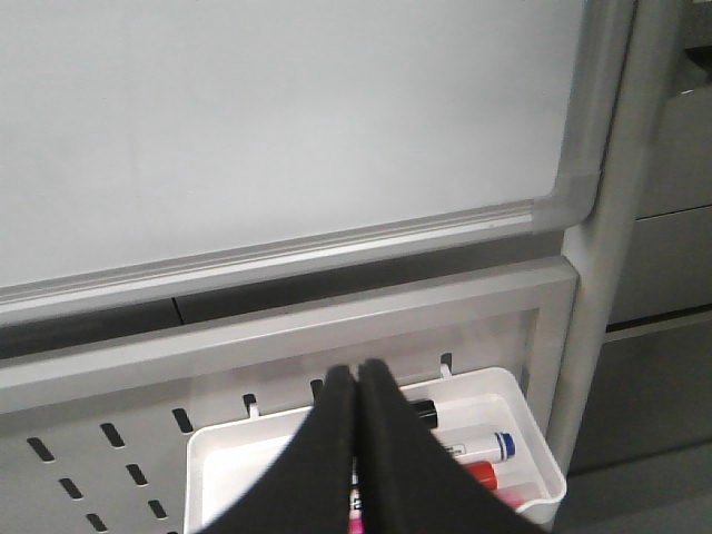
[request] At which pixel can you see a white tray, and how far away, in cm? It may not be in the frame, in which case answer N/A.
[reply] (523, 446), 31.5 centimetres
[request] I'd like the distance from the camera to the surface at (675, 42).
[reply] Maybe 22.0 centimetres.
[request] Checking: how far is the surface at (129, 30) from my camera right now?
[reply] I'd say 18.8 centimetres.
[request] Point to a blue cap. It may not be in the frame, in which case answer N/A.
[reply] (478, 448)
